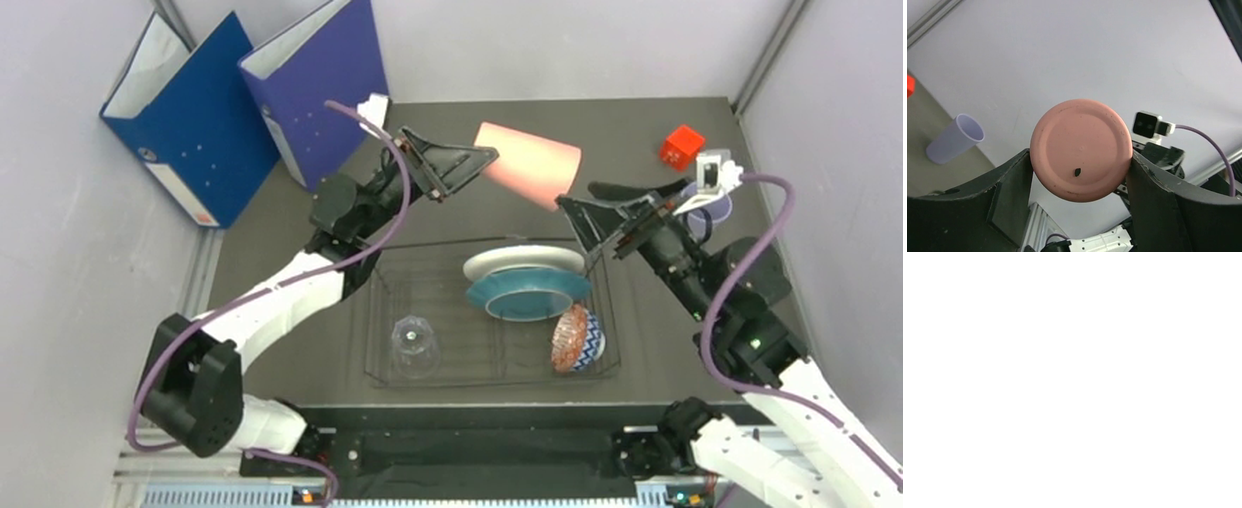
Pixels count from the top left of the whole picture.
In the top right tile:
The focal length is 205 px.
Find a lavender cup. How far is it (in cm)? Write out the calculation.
Pixel: (955, 139)
Endpoints: (943, 131), (964, 151)
Size in the image = √((964 − 943)² + (151 − 131)²) = 29 px
Actual size ≈ 7.1 cm
Distance from the camera = focal length × actual size / size in the image = 205 × 7.1 / 29 = 50.2 cm
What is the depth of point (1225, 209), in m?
0.045
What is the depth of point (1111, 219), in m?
0.862
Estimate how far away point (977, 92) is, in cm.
72.5
